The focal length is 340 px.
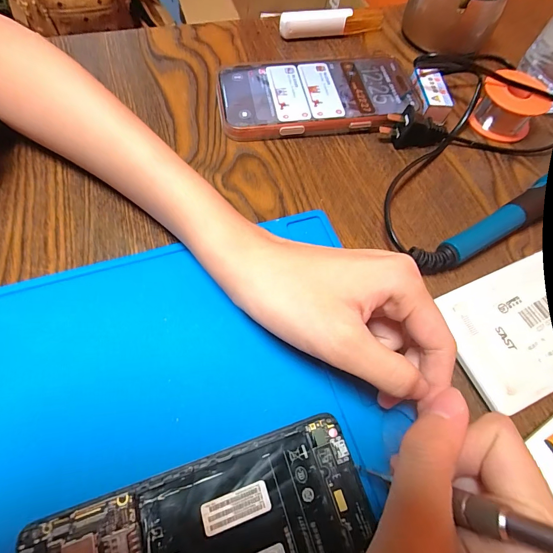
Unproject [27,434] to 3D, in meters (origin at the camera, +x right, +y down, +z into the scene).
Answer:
(-0.126, 0.080, 0.172)

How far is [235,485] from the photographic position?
0.159 m

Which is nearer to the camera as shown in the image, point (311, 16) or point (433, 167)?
point (433, 167)

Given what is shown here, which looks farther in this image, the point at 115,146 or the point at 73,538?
the point at 115,146

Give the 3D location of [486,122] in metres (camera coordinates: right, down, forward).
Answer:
(0.185, -0.136, 0.299)

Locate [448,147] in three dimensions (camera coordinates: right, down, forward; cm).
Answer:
(14.1, -10.6, 27.9)

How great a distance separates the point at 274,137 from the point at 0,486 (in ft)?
0.880

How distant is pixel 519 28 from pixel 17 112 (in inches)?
20.00

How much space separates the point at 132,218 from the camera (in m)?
0.228

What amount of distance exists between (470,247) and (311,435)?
15.6cm

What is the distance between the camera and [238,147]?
0.264 metres

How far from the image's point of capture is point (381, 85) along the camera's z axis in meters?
0.286

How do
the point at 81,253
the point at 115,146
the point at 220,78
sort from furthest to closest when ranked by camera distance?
the point at 220,78, the point at 81,253, the point at 115,146

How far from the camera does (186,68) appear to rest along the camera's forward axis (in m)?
0.308

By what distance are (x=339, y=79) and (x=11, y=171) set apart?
0.266 metres

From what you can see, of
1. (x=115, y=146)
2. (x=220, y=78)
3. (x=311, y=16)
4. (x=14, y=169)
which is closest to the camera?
(x=115, y=146)

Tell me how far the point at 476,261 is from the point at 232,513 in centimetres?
21.1

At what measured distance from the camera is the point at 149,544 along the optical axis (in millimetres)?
146

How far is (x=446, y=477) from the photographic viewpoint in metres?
0.114

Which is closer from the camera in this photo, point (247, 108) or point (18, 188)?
point (18, 188)

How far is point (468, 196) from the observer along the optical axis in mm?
257

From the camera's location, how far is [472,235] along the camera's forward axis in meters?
0.223

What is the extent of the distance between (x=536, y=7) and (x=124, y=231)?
1.757 ft
